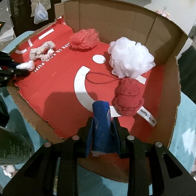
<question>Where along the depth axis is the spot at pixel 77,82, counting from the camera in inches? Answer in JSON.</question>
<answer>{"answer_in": 6.8}</answer>
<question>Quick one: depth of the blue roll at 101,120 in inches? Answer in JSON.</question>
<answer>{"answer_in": 4.5}</answer>
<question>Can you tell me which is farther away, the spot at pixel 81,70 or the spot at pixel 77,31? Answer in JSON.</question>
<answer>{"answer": "spot at pixel 77,31"}</answer>
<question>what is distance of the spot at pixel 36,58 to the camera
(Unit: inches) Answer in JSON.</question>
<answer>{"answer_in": 7.7}</answer>
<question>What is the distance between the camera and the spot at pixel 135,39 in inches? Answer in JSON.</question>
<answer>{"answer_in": 7.3}</answer>
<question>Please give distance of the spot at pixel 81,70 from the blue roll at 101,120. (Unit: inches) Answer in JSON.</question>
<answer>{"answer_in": 4.6}</answer>
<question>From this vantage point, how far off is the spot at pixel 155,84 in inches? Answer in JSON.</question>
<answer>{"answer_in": 6.8}</answer>
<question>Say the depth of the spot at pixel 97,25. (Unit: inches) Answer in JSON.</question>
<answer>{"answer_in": 8.1}</answer>
